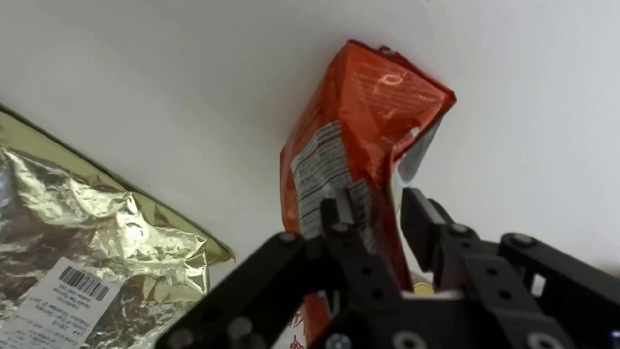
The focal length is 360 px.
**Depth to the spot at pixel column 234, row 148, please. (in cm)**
Approximately 28.5 cm.

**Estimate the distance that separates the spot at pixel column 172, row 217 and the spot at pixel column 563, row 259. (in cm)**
Approximately 33.6 cm.

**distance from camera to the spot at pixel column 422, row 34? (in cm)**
Approximately 18.6 cm.

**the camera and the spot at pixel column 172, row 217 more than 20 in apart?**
No.

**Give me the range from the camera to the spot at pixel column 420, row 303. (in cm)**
Approximately 9.4 cm.

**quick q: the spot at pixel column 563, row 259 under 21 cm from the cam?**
Yes.

